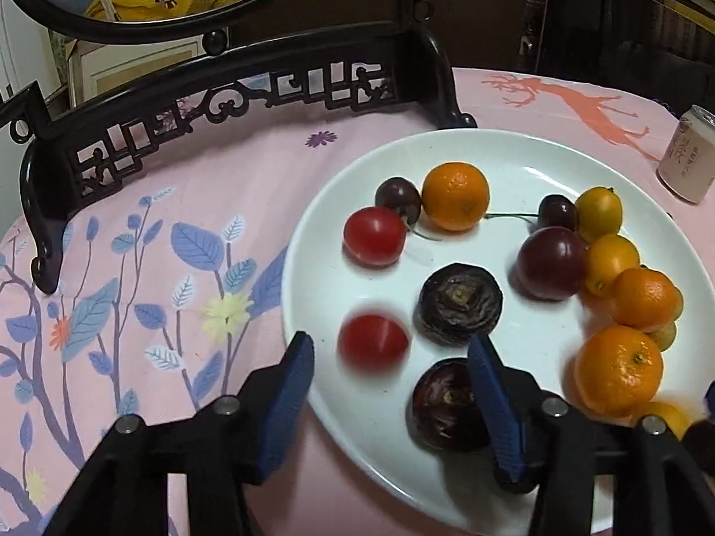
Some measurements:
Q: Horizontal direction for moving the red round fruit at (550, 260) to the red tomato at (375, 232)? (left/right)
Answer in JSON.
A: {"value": "left"}
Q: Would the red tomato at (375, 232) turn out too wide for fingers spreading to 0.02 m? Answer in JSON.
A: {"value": true}
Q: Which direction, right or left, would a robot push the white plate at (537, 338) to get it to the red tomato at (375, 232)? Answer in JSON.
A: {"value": "left"}
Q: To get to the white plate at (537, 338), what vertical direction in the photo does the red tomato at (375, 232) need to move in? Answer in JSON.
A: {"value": "down"}
